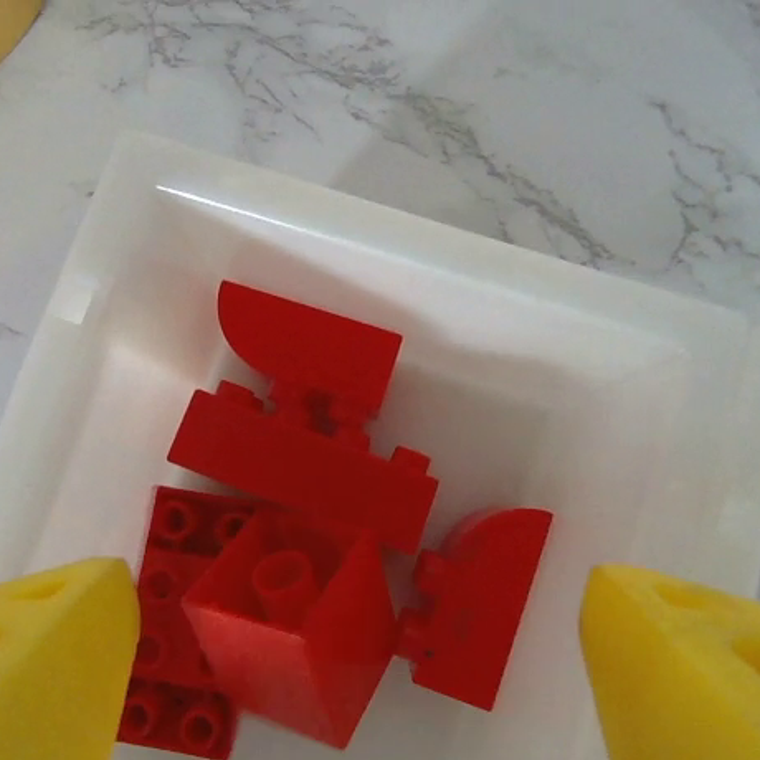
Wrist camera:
(1) What's the actual width across the red lego near (456, 643)? Measure in centimeters.
Solution: I'd estimate 2.5 cm.
(2) How far is the marble near (688, 147) from me, looking through this camera? Measure in centimeters.
Solution: Around 20.1 cm.
(3) What's the spatial distance between the red lego near (456, 643) and the marble near (688, 147)? Measure in centimeters.
Solution: Best guess: 16.6 cm.
(4) What is the real-world size of the red lego near (456, 643) at its longest? Measure in centimeters.
Solution: It's 4.3 cm long.
(5) At what distance from the camera does the red lego near (456, 643) appear? Measure in centimeters.
Solution: That's 14.8 cm.
